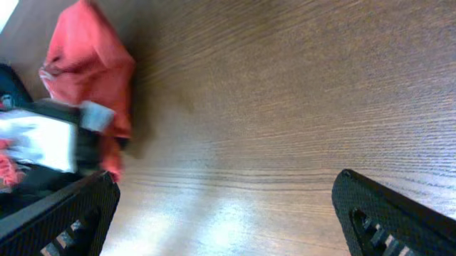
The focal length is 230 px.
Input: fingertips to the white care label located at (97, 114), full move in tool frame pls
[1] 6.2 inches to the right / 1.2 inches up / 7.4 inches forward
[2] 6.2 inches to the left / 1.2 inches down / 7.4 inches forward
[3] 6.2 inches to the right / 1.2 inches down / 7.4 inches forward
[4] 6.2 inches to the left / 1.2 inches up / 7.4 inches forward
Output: 2
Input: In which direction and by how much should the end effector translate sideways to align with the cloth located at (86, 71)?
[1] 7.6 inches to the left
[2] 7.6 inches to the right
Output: 1
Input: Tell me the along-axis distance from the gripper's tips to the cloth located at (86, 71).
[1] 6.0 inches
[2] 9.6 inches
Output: 2
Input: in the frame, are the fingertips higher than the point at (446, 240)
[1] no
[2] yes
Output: 2
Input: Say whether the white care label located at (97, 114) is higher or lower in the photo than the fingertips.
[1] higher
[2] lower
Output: 1
